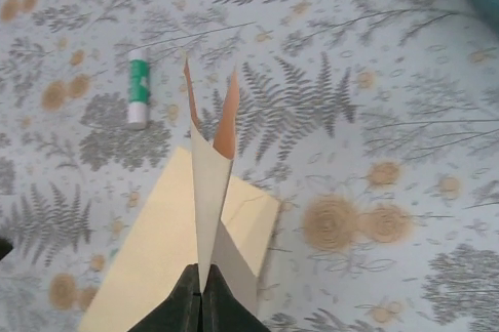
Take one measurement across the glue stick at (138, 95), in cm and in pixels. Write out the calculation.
True span ≈ 8.7 cm
Edge pixels: (138, 129), (140, 49)
Apparent span = sqrt((140 - 138)^2 + (129 - 49)^2) = 80 px
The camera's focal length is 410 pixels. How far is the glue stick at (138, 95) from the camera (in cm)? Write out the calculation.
Distance from the camera = focal length * true span / apparent span = 410 * 8.7 / 80 = 44.6 cm
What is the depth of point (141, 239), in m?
0.40
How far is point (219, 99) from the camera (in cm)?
38.5
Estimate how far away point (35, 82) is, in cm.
50.9
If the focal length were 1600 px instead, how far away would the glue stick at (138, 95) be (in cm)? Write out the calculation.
Distance from the camera = focal length * true span / apparent span = 1600 * 8.7 / 80 = 174.0 cm
